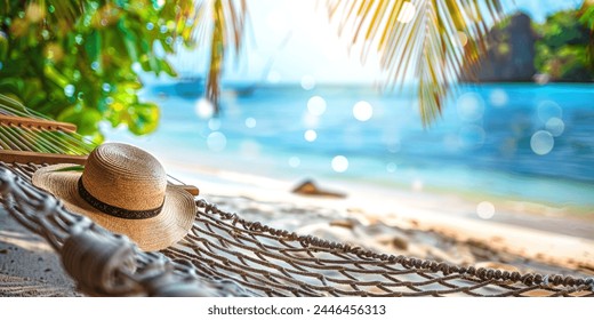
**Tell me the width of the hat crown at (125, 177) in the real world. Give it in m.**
0.179 metres

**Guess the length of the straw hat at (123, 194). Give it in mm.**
341 millimetres

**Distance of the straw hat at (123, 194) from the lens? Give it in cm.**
213.9 centimetres

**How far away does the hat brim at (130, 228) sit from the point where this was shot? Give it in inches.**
84.8 inches

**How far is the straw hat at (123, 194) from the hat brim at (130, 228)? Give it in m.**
0.074 metres

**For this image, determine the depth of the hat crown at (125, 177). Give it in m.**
2.137 metres

